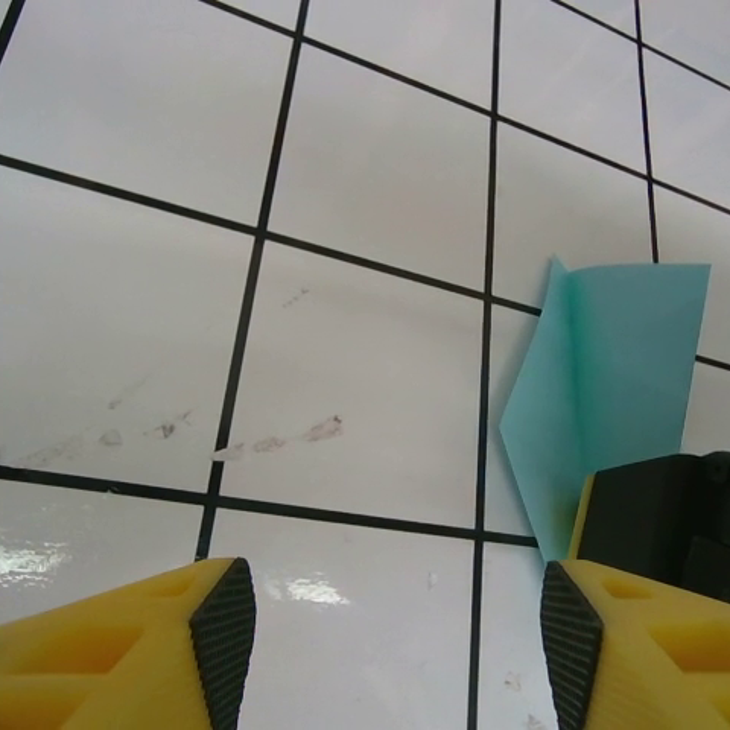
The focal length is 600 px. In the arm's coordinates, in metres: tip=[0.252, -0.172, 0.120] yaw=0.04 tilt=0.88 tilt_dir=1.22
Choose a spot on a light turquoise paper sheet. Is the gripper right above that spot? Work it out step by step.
Light turquoise paper sheet: at (599, 396)
Where the gripper would land: (247, 579)
Gap right in the picture ≈ 0.149 m
Gap up in the picture ≈ 0.077 m
Picture right, in the arm's axes = (cos(yaw), sin(yaw)) = (cos(0.04), sin(0.04)) = (0.999, 0.040)
Picture up, in the arm's axes = (-sin(yaw), cos(yaw)) = (-0.040, 0.999)
Move = gap right · picture right + gap up · picture up = 0.149 · (0.999, 0.040) + 0.077 · (-0.040, 0.999) = (0.146, 0.083) m
New position = tip + move = (0.252, -0.172) + (0.146, 0.083) = (0.398, -0.089) m
Length of the move = √(0.146² + 0.083²) = 0.168 m
Lined up (within 0.02 m)? 0.168 ≥ 0.02, so no
